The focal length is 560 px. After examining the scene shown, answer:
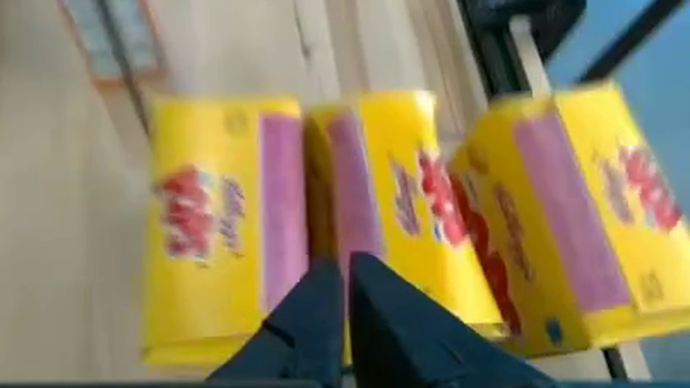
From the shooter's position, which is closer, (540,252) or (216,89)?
(540,252)

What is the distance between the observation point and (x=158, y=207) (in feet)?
0.441

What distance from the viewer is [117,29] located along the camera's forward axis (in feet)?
0.947

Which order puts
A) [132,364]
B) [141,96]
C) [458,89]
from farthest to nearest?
1. [458,89]
2. [141,96]
3. [132,364]

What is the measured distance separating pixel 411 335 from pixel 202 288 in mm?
69

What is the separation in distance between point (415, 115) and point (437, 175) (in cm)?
1.8

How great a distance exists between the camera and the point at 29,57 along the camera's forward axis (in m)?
0.333

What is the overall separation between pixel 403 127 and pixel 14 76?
0.289 meters

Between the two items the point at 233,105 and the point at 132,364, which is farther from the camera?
the point at 132,364

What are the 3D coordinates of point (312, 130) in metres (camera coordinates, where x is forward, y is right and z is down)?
(0.155, -0.009, -0.018)

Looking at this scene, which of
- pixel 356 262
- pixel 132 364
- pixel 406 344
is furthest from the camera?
pixel 132 364

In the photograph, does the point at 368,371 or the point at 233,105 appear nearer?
the point at 368,371

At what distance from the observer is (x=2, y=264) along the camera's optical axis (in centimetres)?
28.6

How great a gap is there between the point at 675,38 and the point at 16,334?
5.931ft

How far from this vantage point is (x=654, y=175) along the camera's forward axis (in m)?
0.159

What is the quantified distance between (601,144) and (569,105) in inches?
0.56

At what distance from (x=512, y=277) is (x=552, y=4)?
0.245m

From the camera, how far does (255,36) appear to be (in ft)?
1.191

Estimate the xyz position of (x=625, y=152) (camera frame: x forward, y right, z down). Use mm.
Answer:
(159, 77, -11)

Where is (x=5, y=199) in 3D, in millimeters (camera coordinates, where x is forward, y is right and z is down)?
(298, -193, 3)

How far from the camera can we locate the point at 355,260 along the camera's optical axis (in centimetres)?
10.1

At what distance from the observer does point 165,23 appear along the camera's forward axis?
14.03 inches

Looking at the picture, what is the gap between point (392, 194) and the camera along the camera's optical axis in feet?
0.460
